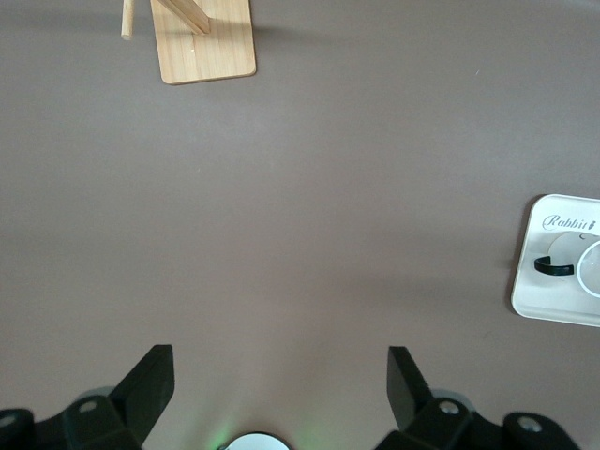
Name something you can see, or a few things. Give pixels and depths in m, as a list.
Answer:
- tray [554, 300]: 0.642 m

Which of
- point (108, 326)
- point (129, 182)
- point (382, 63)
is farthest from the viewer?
point (108, 326)

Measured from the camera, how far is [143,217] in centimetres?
65.4

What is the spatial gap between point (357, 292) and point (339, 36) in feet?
1.440

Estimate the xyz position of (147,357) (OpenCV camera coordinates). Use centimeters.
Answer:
(-5.9, 4.9, 13.7)

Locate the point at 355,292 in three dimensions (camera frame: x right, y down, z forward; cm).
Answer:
(9.5, 11.4, 65.8)

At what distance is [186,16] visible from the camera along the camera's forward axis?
1.707 ft

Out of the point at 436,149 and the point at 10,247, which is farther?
the point at 10,247

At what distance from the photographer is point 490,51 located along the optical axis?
1.921 feet

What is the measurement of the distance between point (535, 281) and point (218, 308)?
573 mm

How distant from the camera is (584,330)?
64.9 cm

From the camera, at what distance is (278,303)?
668 millimetres

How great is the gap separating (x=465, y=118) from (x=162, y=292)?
617mm

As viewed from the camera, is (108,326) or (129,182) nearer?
(129,182)

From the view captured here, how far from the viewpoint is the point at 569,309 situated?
2.112ft

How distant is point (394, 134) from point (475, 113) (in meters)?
0.138

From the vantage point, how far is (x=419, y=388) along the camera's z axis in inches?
4.56

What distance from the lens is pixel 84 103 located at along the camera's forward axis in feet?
2.061
